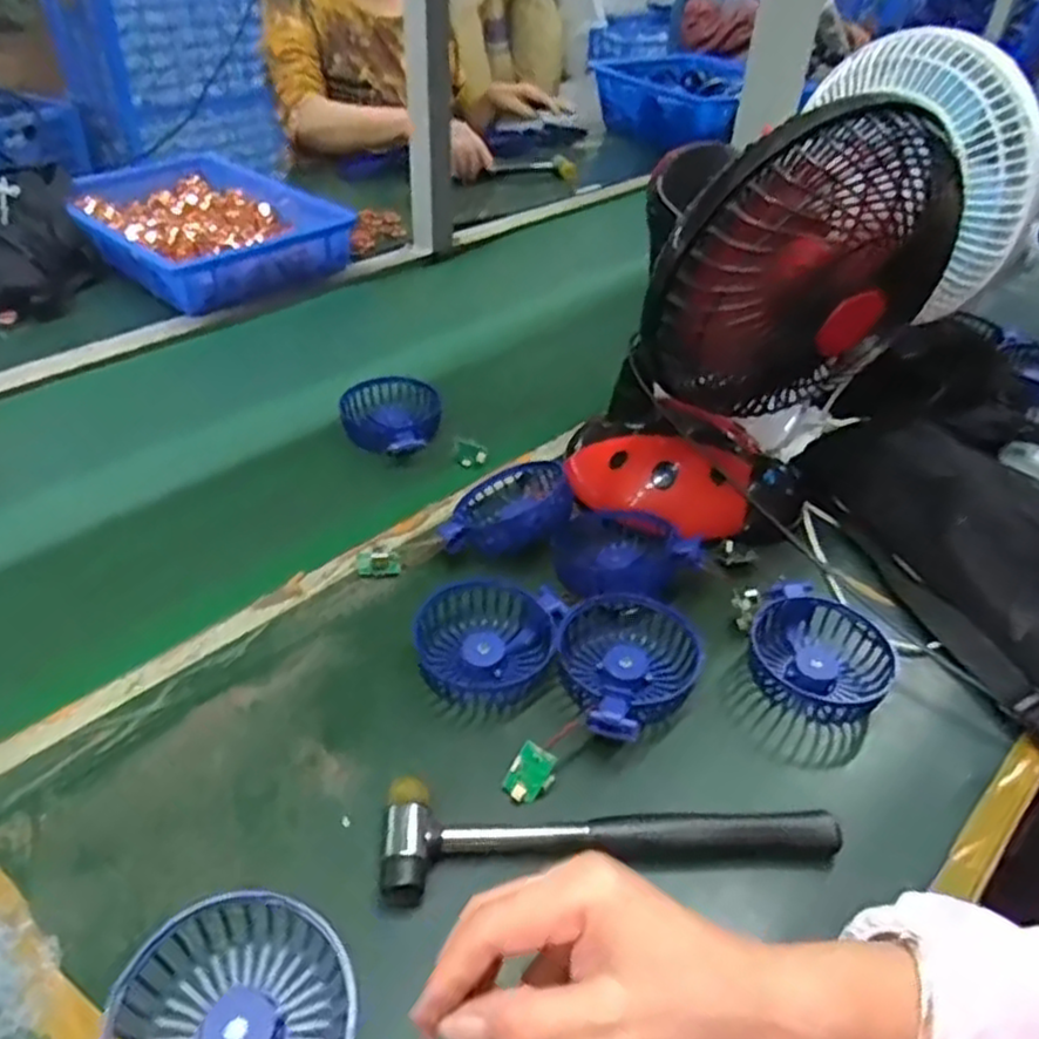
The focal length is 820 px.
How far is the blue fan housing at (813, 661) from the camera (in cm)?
54.0
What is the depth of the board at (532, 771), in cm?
46.8
